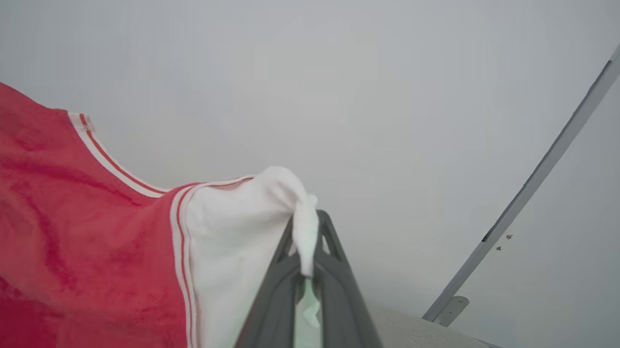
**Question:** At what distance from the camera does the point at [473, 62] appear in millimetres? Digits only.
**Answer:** 409

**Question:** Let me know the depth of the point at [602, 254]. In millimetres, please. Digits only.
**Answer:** 598

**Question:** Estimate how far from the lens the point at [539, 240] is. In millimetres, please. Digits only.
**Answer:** 603

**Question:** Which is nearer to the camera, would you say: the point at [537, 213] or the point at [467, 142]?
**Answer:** point at [467, 142]

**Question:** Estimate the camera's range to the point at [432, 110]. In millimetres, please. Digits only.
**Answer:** 464

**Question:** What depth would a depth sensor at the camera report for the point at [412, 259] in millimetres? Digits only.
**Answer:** 648

